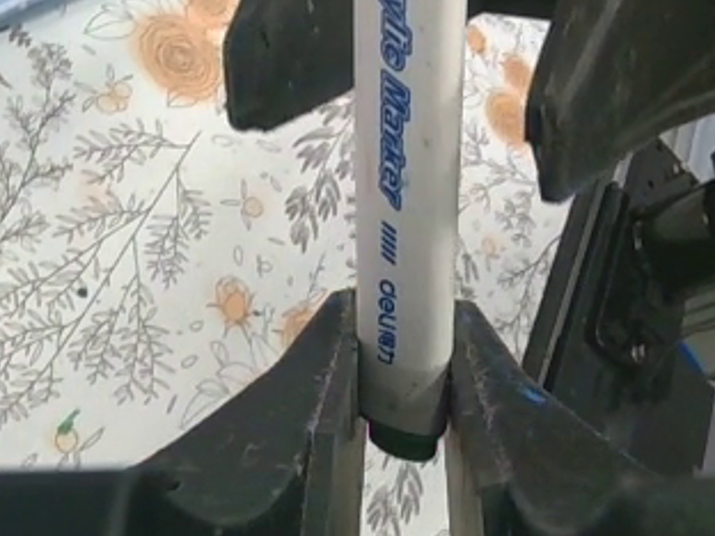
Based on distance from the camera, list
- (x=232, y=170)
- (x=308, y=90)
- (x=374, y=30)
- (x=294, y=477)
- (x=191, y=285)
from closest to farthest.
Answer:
(x=294, y=477), (x=374, y=30), (x=308, y=90), (x=191, y=285), (x=232, y=170)

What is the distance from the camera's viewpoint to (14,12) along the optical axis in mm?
358

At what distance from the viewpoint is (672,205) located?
55.4cm

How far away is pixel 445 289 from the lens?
0.377ft

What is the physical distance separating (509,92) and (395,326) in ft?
1.525

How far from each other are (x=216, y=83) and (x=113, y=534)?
40.0cm

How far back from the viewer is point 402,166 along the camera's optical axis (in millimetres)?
107

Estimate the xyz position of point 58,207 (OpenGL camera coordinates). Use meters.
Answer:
(-0.115, 0.024, -0.355)

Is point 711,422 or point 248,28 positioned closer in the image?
point 248,28

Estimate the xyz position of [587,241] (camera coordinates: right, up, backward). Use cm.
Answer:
(14.1, 1.6, -54.5)

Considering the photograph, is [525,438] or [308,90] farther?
[308,90]

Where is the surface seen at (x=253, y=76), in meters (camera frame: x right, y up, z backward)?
(-0.013, 0.024, -0.111)

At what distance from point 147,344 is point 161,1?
16.5 cm

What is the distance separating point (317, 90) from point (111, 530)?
93mm

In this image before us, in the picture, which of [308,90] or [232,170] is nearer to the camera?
[308,90]

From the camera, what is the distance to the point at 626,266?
55.4 centimetres

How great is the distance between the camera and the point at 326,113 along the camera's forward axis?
456mm

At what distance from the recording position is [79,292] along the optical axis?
0.348 metres

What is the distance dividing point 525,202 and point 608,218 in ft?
0.220

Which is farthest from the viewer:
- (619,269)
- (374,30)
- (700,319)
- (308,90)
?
(700,319)

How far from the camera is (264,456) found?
0.083 metres

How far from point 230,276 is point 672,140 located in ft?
1.310

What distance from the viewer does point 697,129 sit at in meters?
0.677
